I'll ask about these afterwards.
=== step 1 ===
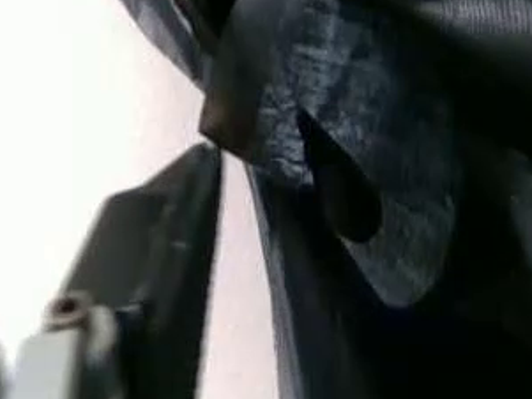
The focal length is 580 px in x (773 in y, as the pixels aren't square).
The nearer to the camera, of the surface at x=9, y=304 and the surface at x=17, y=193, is the surface at x=17, y=193.
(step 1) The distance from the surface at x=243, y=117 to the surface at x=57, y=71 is 9.7 centimeters.
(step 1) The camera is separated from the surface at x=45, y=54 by 18.6 centimeters.
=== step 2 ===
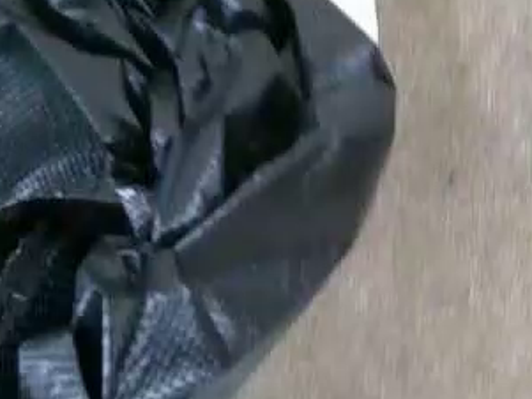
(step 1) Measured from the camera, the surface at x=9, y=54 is 19.1 centimeters away.
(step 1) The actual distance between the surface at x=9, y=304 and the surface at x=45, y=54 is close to 10.3 centimeters.
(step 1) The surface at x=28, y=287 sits 24.1 centimeters from the camera.
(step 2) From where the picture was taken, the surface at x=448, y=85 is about 40.3 centimeters away.
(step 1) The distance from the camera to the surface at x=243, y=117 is 11.4 centimeters.
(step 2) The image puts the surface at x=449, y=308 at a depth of 38.8 centimeters.
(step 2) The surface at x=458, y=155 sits 39.6 centimeters from the camera.
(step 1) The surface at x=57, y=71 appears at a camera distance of 18.6 centimeters.
